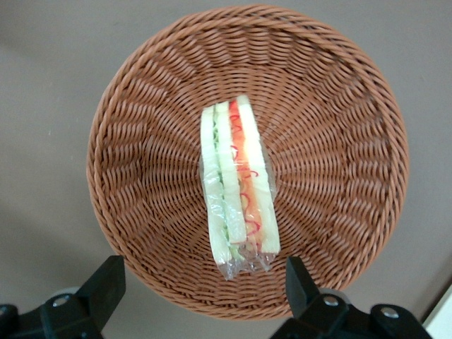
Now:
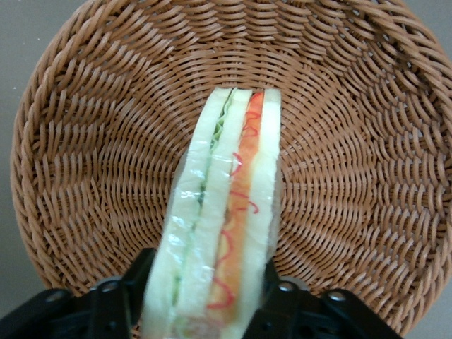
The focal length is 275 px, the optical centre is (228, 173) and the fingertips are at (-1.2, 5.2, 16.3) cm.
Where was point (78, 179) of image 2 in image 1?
[134, 202]
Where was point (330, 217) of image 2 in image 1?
[316, 167]
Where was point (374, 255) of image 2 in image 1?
[358, 183]
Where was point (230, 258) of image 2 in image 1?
[250, 205]
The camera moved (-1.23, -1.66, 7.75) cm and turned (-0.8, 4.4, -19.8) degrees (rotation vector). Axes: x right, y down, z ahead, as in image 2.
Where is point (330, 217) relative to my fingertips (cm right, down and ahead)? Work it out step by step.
In image 1: (316, 167)
Lens distortion: small
Without the rotation = (316, 167) rotated by (0.8, -4.4, 19.8) degrees = (291, 189)
Shift in x = 291 − 330 = -39 px
Pixels from centre = 291 − 228 = 63 px
Depth = (focal length × move right − pixels from centre × move ahead) / shift = (275 × (-1.23) − 63 × 7.75) / (-39) = (-338.25 − 488.25) / (-39) = -826.5 / (-39) = 21.2 cm
Right of the camera = (x − centre x) × depth / focal length = (330 − 228) × 21.2 / 275 = 7.9 cm
Down from the camera = (y − centre y) × depth / focal length = (217 − 173) × 21.2 / 275 = 3.4 cm
Offset = (right, down, depth) − fingertips = (7.9, 3.4, 21.2) − (-1.2, 5.2, 16.3) = (9.1, -1.8, 4.9) cm
Is that point where the fingertips would close? no
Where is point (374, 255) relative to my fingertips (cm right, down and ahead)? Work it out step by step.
In image 1: (358, 183)
Lens distortion: small
Without the rotation = (358, 183) rotated by (0.8, -4.4, 19.8) degrees = (323, 217)
Shift in x = 323 − 374 = -51 px
Pixels from centre = 323 − 228 = 95 px
Depth = (focal length × move right − pixels from centre × move ahead) / shift = (275 × (-1.23) − 95 × 7.75) / (-51) = (-338.25 − 736.25) / (-51) = -1074.5 / (-51) = 21.1 cm
Right of the camera ≈ 11.4 cm
Down from the camera ≈ 6.3 cm
Offset = (right, down, depth) − fingertips = (11.4, 6.3, 21.1) − (-1.2, 5.2, 16.3) = (12.6, 1.1, 4.8) cm
Is that point where the fingertips would close? no
